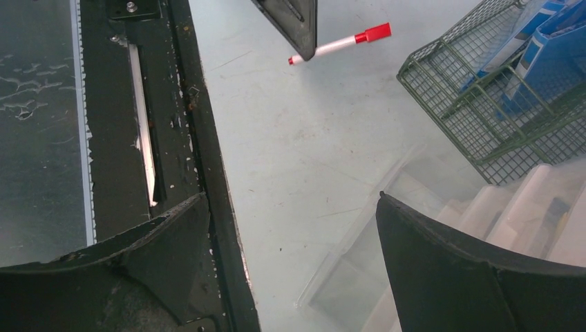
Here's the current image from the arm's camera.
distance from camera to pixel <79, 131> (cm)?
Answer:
36.2 cm
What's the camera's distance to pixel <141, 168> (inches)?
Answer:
14.0 in
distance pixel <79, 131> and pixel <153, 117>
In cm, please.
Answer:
8.7 cm
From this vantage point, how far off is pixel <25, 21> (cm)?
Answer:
40.4 cm
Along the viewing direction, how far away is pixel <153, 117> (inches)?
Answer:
15.1 in
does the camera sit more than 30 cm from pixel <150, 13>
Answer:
yes
